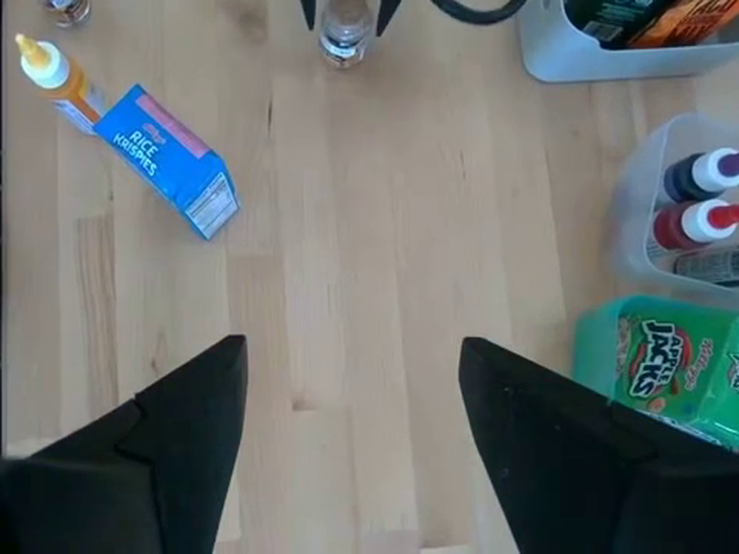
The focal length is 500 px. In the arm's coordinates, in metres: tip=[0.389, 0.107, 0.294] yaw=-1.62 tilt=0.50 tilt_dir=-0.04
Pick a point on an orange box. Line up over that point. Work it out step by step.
Orange box: pixel (681, 25)
Going straight down, the gripper lands at: (327, 347)
Gap right in the picture ≈ 0.276 m
Gap up in the picture ≈ 0.248 m
Picture right, in the arm's axes = (cos(yaw), sin(yaw)) = (cos(-1.62), sin(-1.62)) = (-0.049, -0.999)
Picture up, in the arm's axes = (-sin(yaw), cos(yaw)) = (0.999, -0.049)
Move = gap right × picture right + gap up × picture up = 0.276 × (-0.049, -0.999) + 0.248 × (0.999, -0.049) = (0.234, -0.288) m
Goal = tip + move = (0.389, 0.107) + (0.234, -0.288) = (0.623, -0.181) m
Length of the move = √(0.234² + (-0.288)²) = 0.371 m
Lined up before moving (within 0.02 m)? 0.371 ≥ 0.02, so no
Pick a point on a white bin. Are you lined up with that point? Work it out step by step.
White bin: pixel (565, 59)
Going straight down, the gripper lands at: (327, 347)
Gap right in the picture ≈ 0.194 m
Gap up in the picture ≈ 0.231 m
Picture right, in the arm's axes = (cos(yaw), sin(yaw)) = (cos(-1.62), sin(-1.62)) = (-0.049, -0.999)
Picture up, in the arm's axes = (-sin(yaw), cos(yaw)) = (0.999, -0.049)
Move = gap right × picture right + gap up × picture up = 0.194 × (-0.049, -0.999) + 0.231 × (0.999, -0.049) = (0.221, -0.205) m
Goal = tip + move = (0.389, 0.107) + (0.221, -0.205) = (0.610, -0.098) m
Length of the move = √(0.221² + (-0.205)²) = 0.301 m
Lined up (within 0.02 m)? 0.301 ≥ 0.02, so no
